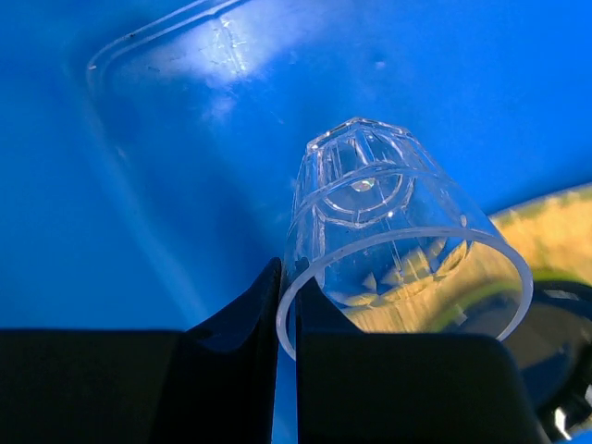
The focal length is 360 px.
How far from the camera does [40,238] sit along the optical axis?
199mm

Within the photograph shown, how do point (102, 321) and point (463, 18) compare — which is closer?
point (463, 18)

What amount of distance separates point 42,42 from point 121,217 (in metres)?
0.09

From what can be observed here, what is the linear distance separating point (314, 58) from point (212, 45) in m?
0.05

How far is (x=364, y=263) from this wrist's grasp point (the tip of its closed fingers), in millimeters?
72

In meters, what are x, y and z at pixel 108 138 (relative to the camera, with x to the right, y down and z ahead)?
(-0.101, -0.042, 0.186)

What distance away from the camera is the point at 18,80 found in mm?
172

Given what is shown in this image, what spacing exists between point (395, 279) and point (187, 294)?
0.12 m

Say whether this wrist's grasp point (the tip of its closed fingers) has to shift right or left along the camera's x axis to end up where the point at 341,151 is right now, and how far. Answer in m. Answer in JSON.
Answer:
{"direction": "right", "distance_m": 0.026}

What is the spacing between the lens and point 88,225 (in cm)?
20.0

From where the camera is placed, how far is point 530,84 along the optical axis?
0.20m

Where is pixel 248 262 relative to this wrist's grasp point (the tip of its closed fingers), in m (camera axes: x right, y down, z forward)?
(-0.028, 0.007, 0.068)

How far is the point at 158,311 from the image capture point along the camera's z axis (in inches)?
8.70

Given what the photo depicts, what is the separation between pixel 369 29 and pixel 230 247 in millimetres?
139

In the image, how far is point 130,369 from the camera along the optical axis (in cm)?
3.2

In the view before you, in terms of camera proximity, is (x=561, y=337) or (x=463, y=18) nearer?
(x=463, y=18)

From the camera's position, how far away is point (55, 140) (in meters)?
0.18

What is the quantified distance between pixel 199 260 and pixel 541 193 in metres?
0.21

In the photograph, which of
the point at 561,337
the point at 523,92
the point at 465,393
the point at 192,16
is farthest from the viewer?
the point at 561,337

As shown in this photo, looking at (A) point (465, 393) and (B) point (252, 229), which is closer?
(A) point (465, 393)

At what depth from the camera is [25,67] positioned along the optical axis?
0.17m

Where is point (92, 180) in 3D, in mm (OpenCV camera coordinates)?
(-113, -21, 192)

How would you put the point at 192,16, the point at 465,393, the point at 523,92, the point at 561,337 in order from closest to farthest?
the point at 465,393
the point at 192,16
the point at 523,92
the point at 561,337

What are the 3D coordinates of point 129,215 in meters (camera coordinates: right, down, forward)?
(-0.097, -0.002, 0.200)

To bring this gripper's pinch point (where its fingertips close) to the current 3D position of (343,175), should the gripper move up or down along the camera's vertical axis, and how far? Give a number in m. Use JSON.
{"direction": "up", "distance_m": 0.042}

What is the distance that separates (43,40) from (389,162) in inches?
6.97

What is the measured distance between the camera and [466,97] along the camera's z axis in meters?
0.20
